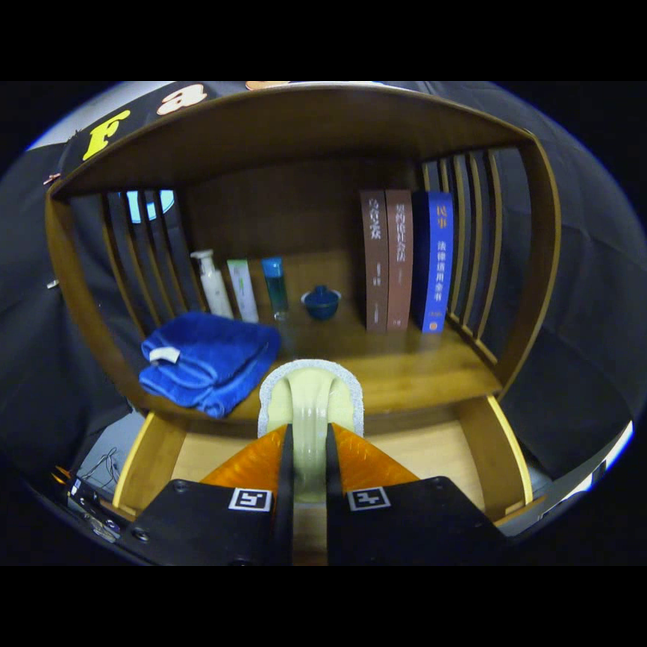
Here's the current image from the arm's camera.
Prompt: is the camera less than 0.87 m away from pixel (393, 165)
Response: Yes

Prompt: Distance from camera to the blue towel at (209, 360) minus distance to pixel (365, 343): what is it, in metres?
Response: Approximately -0.108 m

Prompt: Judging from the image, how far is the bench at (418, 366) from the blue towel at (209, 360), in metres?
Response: Approximately 0.288 m

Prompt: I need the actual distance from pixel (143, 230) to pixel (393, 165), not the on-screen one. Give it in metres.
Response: Approximately 0.505 m

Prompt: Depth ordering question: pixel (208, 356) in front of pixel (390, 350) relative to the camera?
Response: Yes

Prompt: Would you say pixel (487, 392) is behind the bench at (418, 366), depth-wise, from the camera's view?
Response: No

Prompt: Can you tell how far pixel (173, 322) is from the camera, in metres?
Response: Approximately 0.349 m

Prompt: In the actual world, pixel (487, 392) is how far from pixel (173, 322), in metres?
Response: Approximately 0.489 m

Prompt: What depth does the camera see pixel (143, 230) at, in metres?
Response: Approximately 0.311 m

